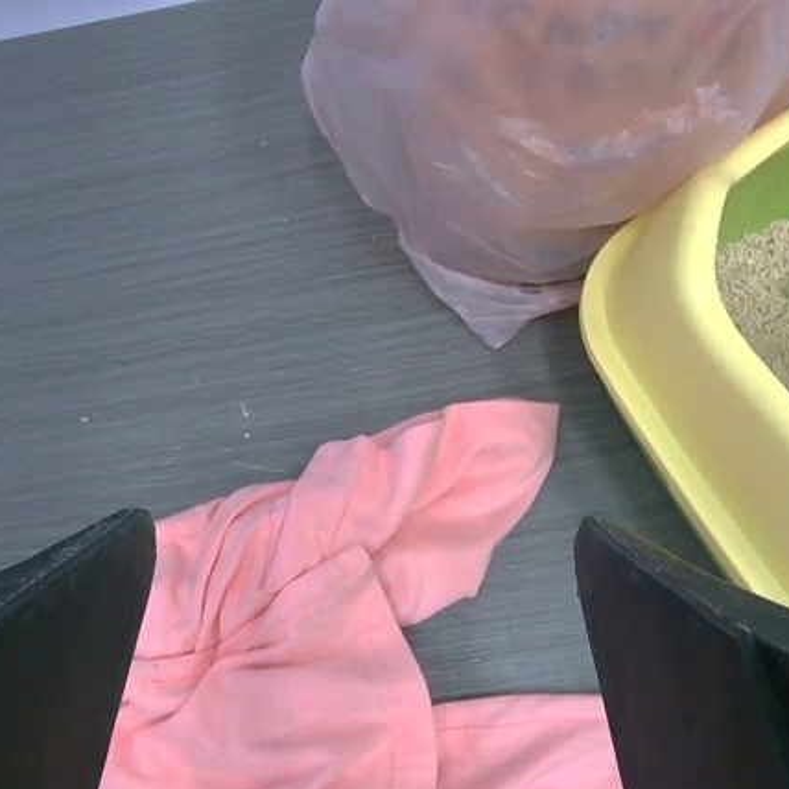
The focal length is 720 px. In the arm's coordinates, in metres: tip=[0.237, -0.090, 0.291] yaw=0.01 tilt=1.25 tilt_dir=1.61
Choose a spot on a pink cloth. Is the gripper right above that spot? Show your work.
Pink cloth: at (284, 751)
Going straight down, the gripper lands at: (408, 648)
Error right in the image ≈ -0.062 m
Error up in the image ≈ -0.050 m
Image right, in the arm's axes = (cos(yaw), sin(yaw)) = (cos(0.01), sin(0.01)) = (1.000, 0.010)
Image up, in the arm's axes = (-sin(yaw), cos(yaw)) = (-0.010, 1.000)
Move = error right · image right + error up · image up = -0.062 · (1.000, 0.010) + (-0.050) · (-0.010, 1.000) = (-0.061, -0.051) m
New position = tip + move = (0.237, -0.090) + (-0.061, -0.051) = (0.176, -0.141) m
Distance to move = √((-0.061)² + (-0.051)²) = 0.080 m
Lined up (within 0.02 m)? 0.080 ≥ 0.02, so no
